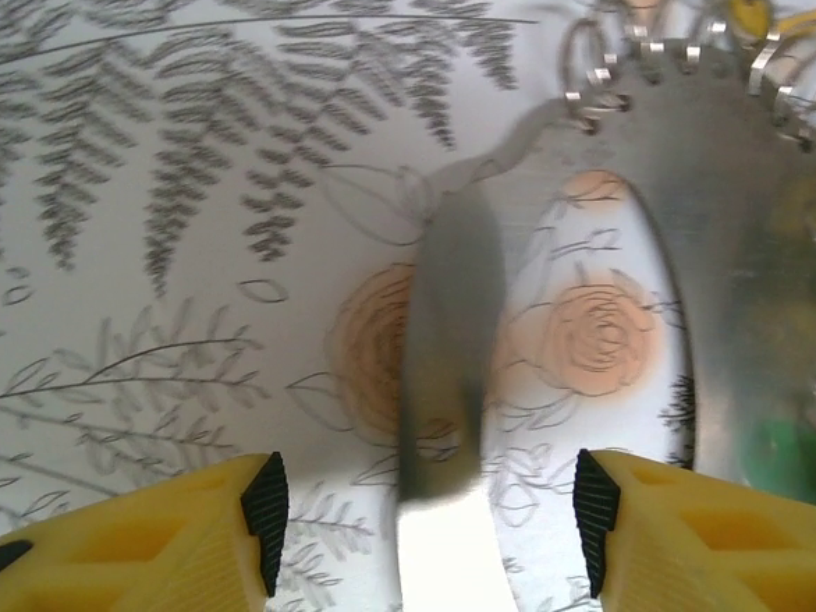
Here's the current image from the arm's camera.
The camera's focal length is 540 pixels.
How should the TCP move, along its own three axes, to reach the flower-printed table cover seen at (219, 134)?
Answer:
left by 43 mm / up by 50 mm / forward by 42 mm
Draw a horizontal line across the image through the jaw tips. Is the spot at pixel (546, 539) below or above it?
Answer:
below
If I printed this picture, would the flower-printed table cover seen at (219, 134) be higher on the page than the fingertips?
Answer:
yes
